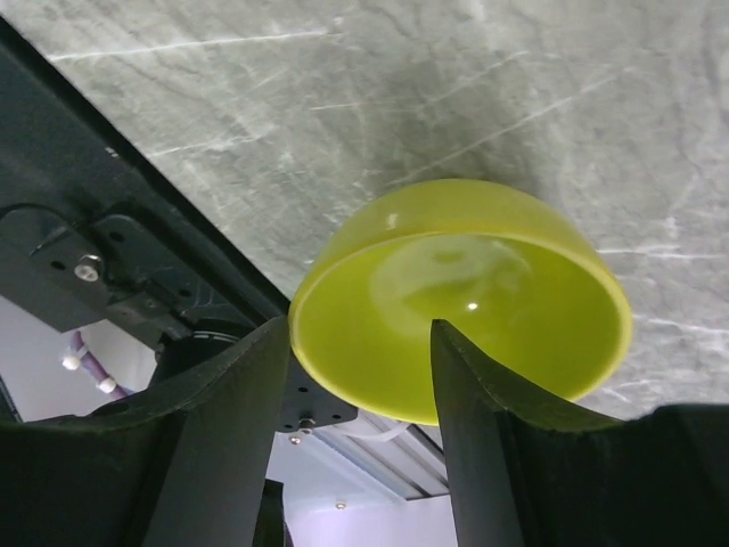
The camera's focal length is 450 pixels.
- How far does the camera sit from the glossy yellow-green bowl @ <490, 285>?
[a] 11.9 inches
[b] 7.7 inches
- b
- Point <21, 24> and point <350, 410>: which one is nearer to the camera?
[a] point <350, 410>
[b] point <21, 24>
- b
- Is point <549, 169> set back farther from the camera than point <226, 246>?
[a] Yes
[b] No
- b
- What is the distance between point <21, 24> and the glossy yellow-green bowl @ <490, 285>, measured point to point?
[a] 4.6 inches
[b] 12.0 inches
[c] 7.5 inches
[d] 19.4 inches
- c
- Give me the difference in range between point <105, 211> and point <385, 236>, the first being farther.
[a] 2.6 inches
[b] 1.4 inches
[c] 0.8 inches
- a
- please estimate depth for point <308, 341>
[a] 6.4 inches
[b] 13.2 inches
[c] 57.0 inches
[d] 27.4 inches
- a
